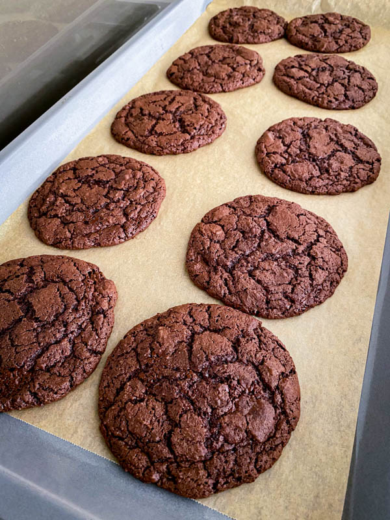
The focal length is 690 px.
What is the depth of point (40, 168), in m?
0.403
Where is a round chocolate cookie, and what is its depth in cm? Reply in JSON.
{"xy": [198, 399], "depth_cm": 30.4}
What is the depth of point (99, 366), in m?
0.327
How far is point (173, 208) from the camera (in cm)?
39.9
